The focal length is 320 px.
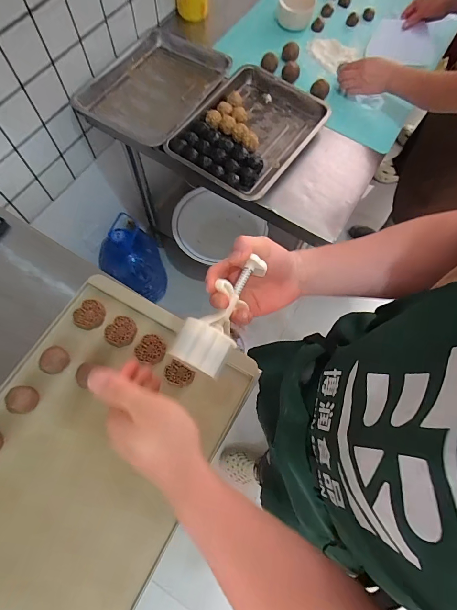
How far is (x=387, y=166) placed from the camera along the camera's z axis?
1.54 metres

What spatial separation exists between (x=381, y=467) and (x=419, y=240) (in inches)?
10.01

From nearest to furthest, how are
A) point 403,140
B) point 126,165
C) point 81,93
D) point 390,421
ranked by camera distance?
point 390,421 → point 81,93 → point 126,165 → point 403,140

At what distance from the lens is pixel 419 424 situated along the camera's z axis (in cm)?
21.9

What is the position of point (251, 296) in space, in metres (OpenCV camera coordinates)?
(0.031, -0.012, 0.435)

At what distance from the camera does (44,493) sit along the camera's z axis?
1.768ft

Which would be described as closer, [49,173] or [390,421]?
[390,421]

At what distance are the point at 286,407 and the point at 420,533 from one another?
0.30m

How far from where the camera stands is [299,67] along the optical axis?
837 mm

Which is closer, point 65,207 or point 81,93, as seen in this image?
point 81,93

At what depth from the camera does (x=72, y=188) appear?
106.4cm

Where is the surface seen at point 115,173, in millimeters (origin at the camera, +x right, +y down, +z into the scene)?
(-386, -448, 1098)

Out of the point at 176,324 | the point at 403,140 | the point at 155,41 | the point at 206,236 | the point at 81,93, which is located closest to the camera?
the point at 176,324

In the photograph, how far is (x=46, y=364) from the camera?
575 millimetres

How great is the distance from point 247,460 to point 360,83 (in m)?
1.21

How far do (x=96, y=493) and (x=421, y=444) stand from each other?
22.08 inches

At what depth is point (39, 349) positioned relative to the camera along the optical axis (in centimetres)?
61.2

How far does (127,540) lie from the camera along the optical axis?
54.2 cm

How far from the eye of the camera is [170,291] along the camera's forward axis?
1726mm

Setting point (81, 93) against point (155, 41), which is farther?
point (155, 41)

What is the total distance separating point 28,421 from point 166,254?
1051 millimetres

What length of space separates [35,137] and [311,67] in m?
0.74

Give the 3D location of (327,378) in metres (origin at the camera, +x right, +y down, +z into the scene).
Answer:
(0.116, 0.086, 0.378)
